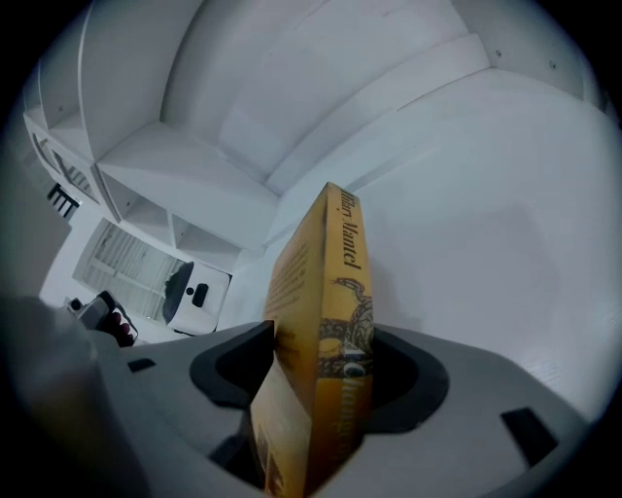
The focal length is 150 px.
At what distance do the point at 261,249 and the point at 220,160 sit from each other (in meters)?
0.305

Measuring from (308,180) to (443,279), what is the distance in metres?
0.354

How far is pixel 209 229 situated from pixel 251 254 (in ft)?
0.577

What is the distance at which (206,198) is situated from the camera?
12.11 inches

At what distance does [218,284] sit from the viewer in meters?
0.982

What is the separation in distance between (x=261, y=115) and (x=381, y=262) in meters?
0.420

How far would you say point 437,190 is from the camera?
0.113 meters

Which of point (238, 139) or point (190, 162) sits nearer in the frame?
point (190, 162)

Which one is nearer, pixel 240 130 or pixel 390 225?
pixel 390 225

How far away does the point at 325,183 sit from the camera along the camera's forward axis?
0.932ft

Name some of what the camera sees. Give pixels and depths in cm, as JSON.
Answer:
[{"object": "book", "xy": [330, 293], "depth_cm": 6.9}]

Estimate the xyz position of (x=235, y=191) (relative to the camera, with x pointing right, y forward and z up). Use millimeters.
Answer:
(-217, 373, 163)

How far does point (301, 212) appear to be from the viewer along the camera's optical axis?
30.4 centimetres

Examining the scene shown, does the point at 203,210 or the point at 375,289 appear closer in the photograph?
the point at 375,289

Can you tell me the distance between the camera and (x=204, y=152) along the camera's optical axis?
32.6 centimetres

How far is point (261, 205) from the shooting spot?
0.426 m

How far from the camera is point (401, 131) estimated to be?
7.10 inches

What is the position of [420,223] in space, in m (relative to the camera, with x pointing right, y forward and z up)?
(0.101, 0.118, 0.024)
